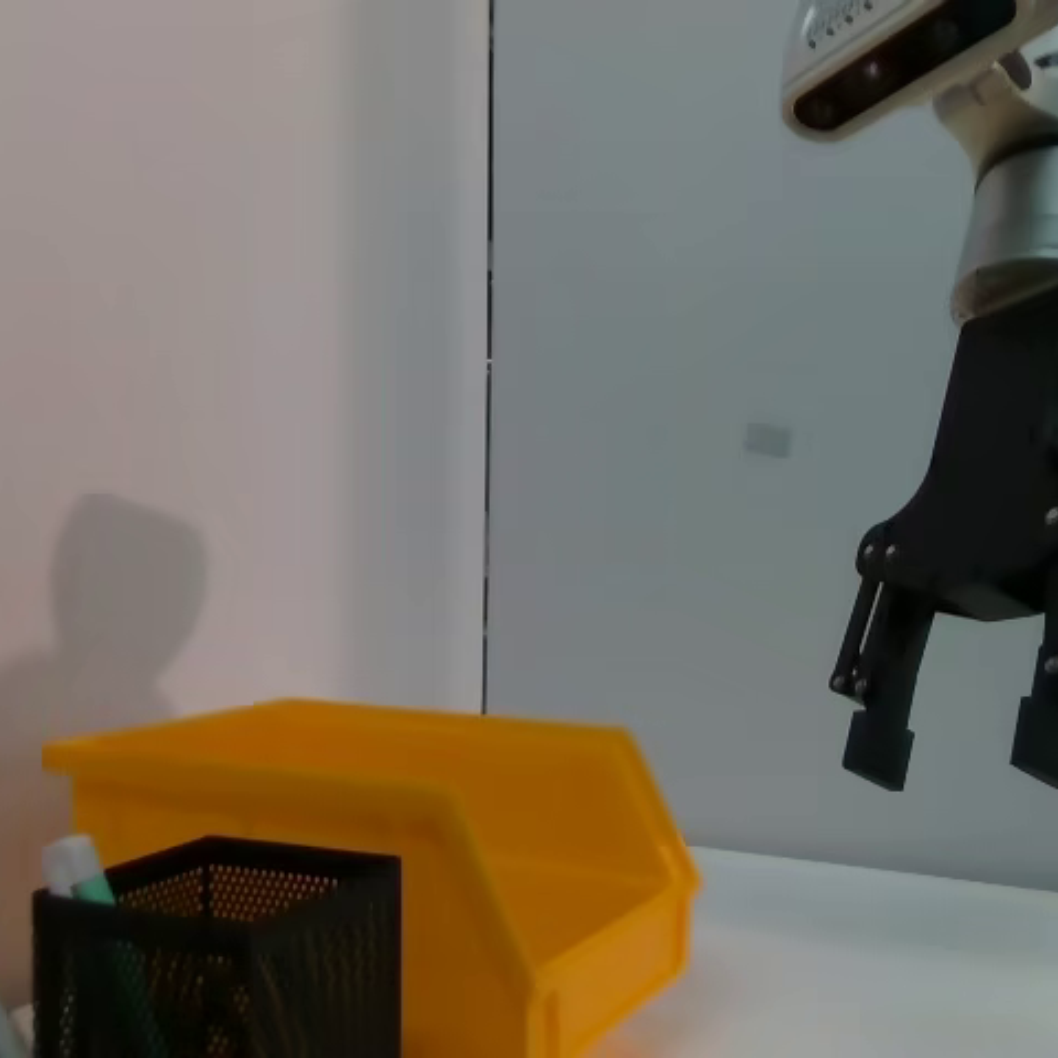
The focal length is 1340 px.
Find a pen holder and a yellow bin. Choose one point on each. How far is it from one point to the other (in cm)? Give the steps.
Pen holder: at (239, 948), depth ~ 32.8 cm
Yellow bin: at (547, 860), depth ~ 56.3 cm
Offset in the image plane ~ 6.6 cm
Depth offset = 56.3 - 32.8 = 23.5 cm
Distance = sqrt(offset in the image plane**2 + depth offset**2) = sqrt(6.6**2 + 23.5**2) = 24.4 cm
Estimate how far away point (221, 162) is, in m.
0.680
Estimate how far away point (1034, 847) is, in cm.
78.8
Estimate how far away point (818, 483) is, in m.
0.821
